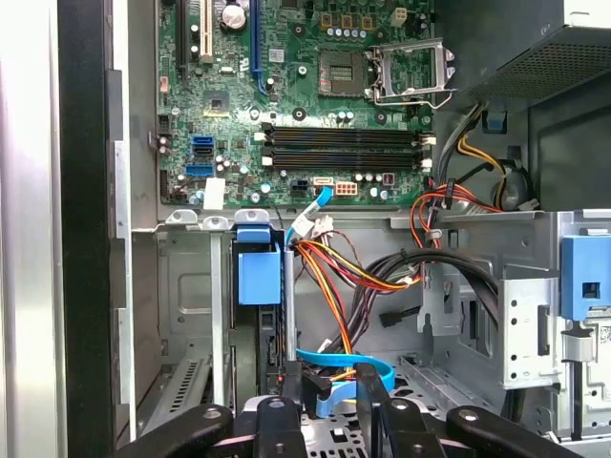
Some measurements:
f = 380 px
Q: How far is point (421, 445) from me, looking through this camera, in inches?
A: About 3.4 inches.
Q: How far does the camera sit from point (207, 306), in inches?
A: About 13.3 inches.
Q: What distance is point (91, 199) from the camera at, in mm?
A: About 163 millimetres.
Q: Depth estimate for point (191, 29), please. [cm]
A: About 31.1 centimetres.
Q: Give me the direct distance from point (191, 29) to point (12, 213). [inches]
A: About 8.6 inches.
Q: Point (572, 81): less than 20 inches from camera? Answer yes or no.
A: Yes.
